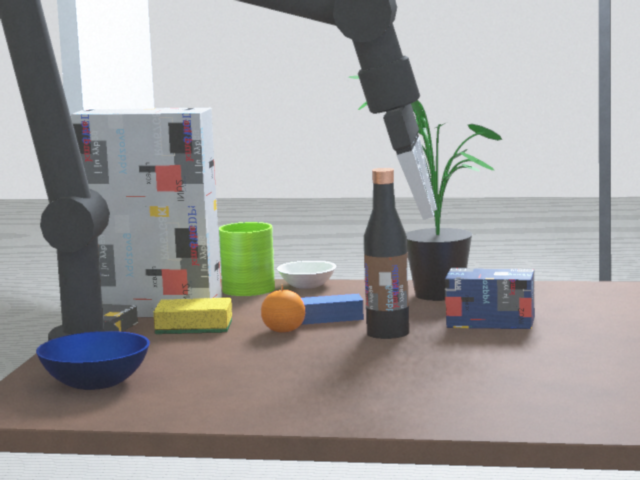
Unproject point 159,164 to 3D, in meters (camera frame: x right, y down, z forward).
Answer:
(-0.232, -0.109, 2.288)

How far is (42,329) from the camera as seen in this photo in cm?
494.0

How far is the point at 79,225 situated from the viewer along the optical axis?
208.3cm

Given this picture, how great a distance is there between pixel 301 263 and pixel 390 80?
609 millimetres

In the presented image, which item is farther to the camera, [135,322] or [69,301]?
[135,322]

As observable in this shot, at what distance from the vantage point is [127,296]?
2343mm

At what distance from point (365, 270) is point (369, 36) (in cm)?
36.1

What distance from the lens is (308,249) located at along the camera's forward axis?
593.9 centimetres

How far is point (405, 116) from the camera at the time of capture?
6.560 ft

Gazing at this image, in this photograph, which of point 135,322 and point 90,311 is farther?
point 135,322

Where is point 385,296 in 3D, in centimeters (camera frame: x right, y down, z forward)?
(9.0, 7.7, 216.4)

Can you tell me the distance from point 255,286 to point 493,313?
422mm

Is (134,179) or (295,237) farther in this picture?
(295,237)

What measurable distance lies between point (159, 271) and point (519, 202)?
177.29 inches

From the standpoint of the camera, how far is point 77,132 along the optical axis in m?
2.31

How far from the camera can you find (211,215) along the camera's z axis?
7.605ft

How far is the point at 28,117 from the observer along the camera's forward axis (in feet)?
6.83
